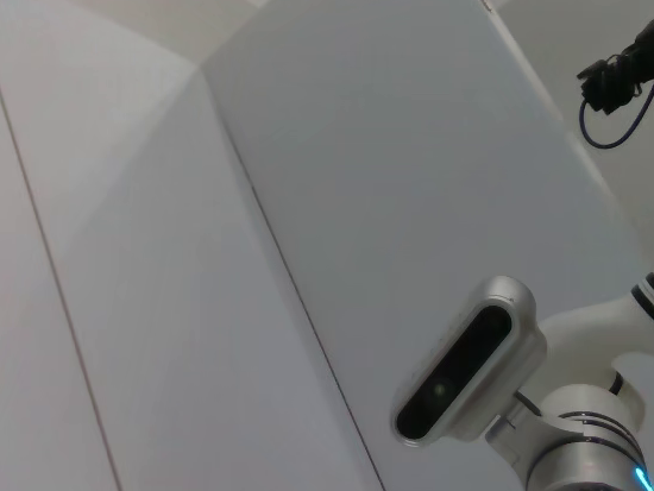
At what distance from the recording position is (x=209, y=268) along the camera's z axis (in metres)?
0.807

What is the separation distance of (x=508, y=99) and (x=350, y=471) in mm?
451

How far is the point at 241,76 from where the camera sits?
1.039m

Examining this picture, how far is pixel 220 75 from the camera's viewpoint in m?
1.061

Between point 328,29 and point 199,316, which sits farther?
point 328,29

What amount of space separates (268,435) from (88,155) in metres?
0.338

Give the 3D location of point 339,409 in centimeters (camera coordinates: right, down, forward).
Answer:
(1.5, 19.4, 85.4)

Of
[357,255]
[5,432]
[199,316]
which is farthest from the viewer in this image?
[357,255]

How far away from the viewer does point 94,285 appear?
0.644 meters

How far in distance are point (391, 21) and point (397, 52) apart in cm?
4.3

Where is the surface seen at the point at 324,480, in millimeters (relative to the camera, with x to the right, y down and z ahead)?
(-3, 245, 751)

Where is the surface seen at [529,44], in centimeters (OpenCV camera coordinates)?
(46.7, -46.4, 169.0)

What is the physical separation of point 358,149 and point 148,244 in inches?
12.12

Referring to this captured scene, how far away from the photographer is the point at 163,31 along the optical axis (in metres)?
1.060

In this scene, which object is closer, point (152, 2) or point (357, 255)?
point (357, 255)

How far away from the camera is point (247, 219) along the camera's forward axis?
940 mm

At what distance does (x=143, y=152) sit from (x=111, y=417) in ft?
1.165

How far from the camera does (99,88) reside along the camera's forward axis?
0.830 meters

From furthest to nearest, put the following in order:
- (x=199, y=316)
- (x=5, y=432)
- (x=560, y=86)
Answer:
(x=560, y=86), (x=199, y=316), (x=5, y=432)

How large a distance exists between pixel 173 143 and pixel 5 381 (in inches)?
17.38

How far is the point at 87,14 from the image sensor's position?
2.963ft

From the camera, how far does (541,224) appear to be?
78.0cm
